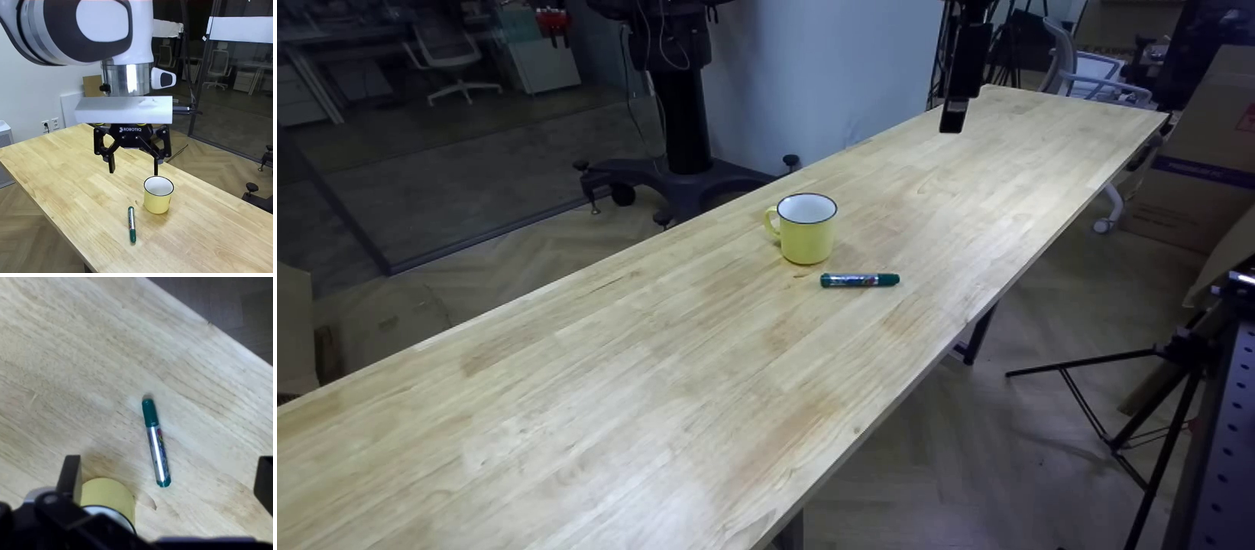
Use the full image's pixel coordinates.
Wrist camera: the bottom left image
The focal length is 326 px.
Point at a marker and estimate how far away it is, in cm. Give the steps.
Position in the image: (158, 442)
Opposite edges: (146, 395), (165, 487)
Apparent span = sqrt((165 - 146)^2 + (487 - 395)^2) = 94 px
True span: about 12.1 cm
Distance from the camera = focal length * true span / apparent span = 326 * 12.1 / 94 = 42.0 cm
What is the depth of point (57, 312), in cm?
38.9
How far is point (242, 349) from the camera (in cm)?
38.2
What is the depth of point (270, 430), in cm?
40.8
